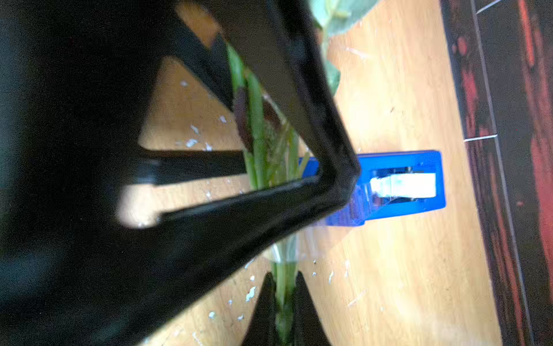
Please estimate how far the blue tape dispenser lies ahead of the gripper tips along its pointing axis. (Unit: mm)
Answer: 92
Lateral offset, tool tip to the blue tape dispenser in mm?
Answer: right 110
